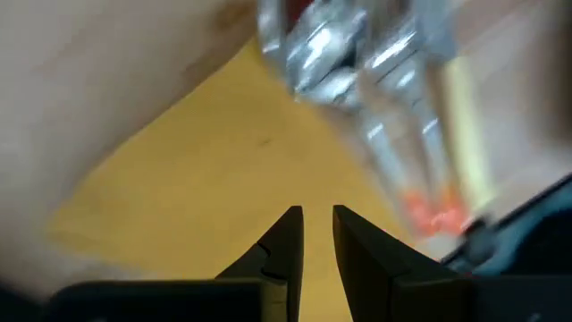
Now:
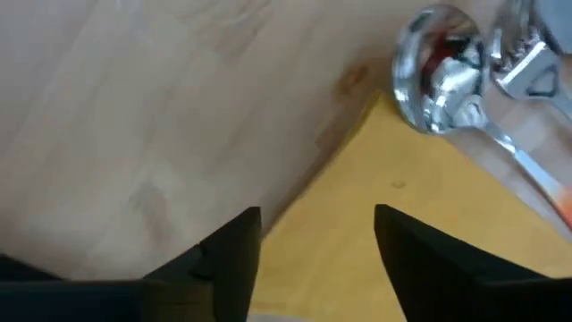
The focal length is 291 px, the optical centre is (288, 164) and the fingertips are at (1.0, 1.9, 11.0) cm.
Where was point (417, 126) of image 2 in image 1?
[282, 79]
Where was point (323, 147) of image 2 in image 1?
[191, 81]
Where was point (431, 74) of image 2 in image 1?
[296, 22]
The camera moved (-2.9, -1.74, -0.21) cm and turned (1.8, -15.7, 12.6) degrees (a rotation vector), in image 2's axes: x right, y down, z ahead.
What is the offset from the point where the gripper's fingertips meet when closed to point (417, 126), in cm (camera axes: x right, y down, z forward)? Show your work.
In image 1: (282, 79)
Lens distortion: small
Corrected for the turn = (282, 79) rotated by (-1.8, 15.7, -12.6) degrees = (344, 81)
Parallax in x = 344 - 417 = -73 px
Pixels from centre = 344 - 288 = 56 px
Depth = (focal length * move right - pixels from centre * move ahead) / parallax = (291 * (-2.9) - 56 * (-0.21)) / (-73) = (-843.9 - (-11.76)) / (-73) = -832.14 / (-73) = 11.4 cm
Right of the camera = (x - centre x) * depth / focal length = (417 - 288) * 11.4 / 291 = 5.1 cm
Down from the camera = (y - centre y) * depth / focal length = (126 - 164) * 11.4 / 291 = -1.5 cm
Offset = (right, down, depth) - fingertips = (5.1, -1.5, 11.4) - (1.0, 1.9, 11.0) = (4.1, -3.4, 0.4) cm
Between the fingers? no
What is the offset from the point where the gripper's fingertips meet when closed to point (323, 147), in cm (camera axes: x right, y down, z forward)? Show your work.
In image 1: (191, 81)
Lens distortion: small
Corrected for the turn = (191, 81) rotated by (-1.8, 15.7, -12.6) degrees = (260, 108)
Parallax in x = 260 - 323 = -63 px
Pixels from centre = 260 - 288 = -28 px
Depth = (focal length * move right - pixels from centre * move ahead) / parallax = (291 * (-2.9) - (-28) * (-0.21)) / (-63) = (-843.9 - 5.88) / (-63) = -849.78 / (-63) = 13.5 cm
Right of the camera = (x - centre x) * depth / focal length = (323 - 288) * 13.5 / 291 = 1.6 cm
Down from the camera = (y - centre y) * depth / focal length = (147 - 164) * 13.5 / 291 = -0.8 cm
Offset = (right, down, depth) - fingertips = (1.6, -0.8, 13.5) - (1.0, 1.9, 11.0) = (0.6, -2.7, 2.5) cm
Between the fingers? no
